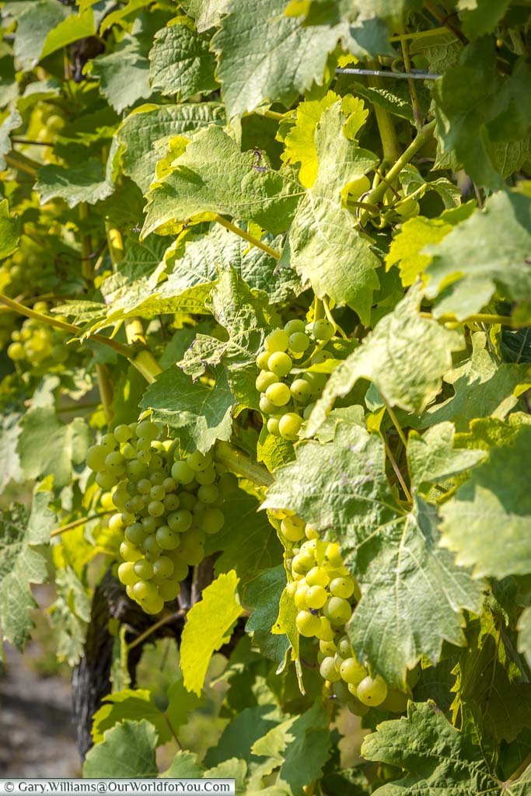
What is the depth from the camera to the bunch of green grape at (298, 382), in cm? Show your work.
Opposite edges: (298, 320), (279, 437)
Real size across the line of sight ≈ 11.7 cm
Size in pixels = √((298 - 279)² + (437 - 320)²) = 119 px
Focal length ≈ 760 px
Distance from the camera = focal length × real size / size in pixels = 760 × 11.7 / 119 = 74.7 cm
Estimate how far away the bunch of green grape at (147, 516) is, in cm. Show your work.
Opposite edges: (123, 424), (171, 601)
Real size across the line of sight ≈ 20.7 cm
Size in pixels = √((171 - 123)² + (601 - 424)²) = 183 px
Distance from the camera = focal length × real size / size in pixels = 760 × 20.7 / 183 = 86.0 cm
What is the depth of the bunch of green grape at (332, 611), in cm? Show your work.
Opposite edges: (283, 511), (368, 707)
Real size across the line of sight ≈ 19.7 cm
Size in pixels = √((368 - 283)² + (707 - 511)²) = 214 px
Distance from the camera = focal length × real size / size in pixels = 760 × 19.7 / 214 = 70.0 cm
